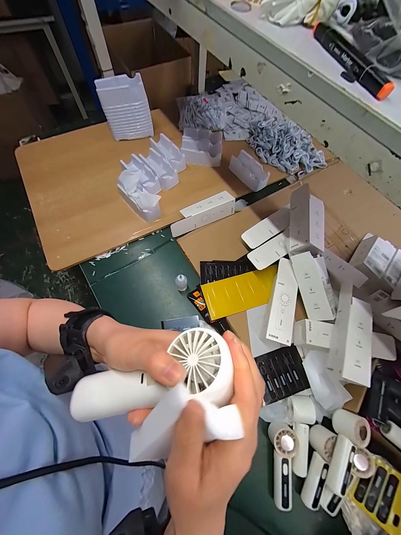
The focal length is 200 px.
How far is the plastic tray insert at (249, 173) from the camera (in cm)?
80.7
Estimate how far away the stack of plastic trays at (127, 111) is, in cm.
78.0
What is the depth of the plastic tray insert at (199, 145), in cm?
84.8
